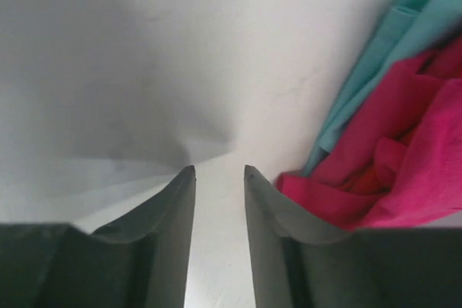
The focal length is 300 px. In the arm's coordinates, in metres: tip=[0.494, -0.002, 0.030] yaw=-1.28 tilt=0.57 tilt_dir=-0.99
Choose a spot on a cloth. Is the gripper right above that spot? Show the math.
Cloth: at (427, 8)
Where the gripper would land: (206, 155)
Error right in the picture ~ 0.129 m
Error up in the picture ~ 0.057 m
Picture right, in the arm's axes = (cos(yaw), sin(yaw)) = (cos(-1.28), sin(-1.28)) = (0.287, -0.958)
Picture up, in the arm's axes = (-sin(yaw), cos(yaw)) = (0.958, 0.287)
Move = error right * picture right + error up * picture up = 0.129 * (0.287, -0.958) + 0.057 * (0.958, 0.287) = (0.092, -0.107) m
New position = tip + move = (0.494, -0.002) + (0.092, -0.107) = (0.586, -0.109) m
Distance to move = sqrt(0.092**2 + (-0.107)**2) = 0.141 m
Lined up (within 0.02 m)? 0.141 >= 0.02, so no
